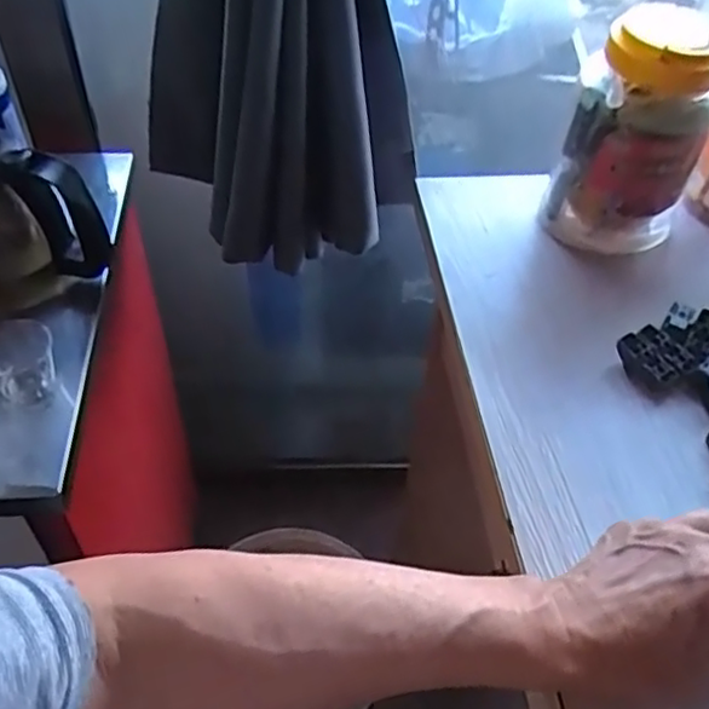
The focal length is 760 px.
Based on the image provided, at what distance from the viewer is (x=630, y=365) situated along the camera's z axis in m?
0.538

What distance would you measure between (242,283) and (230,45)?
61.1 cm

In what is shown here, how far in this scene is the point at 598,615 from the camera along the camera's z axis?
0.363 meters

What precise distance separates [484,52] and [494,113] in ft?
0.417

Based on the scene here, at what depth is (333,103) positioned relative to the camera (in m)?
0.698

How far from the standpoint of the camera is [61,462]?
1.760 ft

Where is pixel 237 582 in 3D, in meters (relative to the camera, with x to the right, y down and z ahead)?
(-0.055, 0.107, 0.350)

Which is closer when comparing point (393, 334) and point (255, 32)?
point (255, 32)

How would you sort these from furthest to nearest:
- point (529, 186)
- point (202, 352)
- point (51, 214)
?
1. point (202, 352)
2. point (529, 186)
3. point (51, 214)

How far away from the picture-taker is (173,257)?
1139mm

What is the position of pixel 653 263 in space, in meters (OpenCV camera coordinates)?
(0.253, -0.076, 0.637)

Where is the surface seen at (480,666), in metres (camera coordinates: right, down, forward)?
(0.061, 0.151, 0.357)

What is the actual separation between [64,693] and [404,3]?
104.2cm

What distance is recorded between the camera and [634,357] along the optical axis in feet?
1.752

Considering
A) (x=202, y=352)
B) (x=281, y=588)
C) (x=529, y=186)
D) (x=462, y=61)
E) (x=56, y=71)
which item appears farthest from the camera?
(x=202, y=352)

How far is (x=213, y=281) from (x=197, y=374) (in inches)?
11.19

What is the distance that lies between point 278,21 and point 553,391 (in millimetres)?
374

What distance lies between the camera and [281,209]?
2.374ft

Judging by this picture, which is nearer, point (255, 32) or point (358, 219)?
point (255, 32)

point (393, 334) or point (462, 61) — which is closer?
point (462, 61)

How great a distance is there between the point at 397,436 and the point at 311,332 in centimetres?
29.6

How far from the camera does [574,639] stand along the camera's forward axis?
358 millimetres

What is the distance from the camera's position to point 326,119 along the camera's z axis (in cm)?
70.1
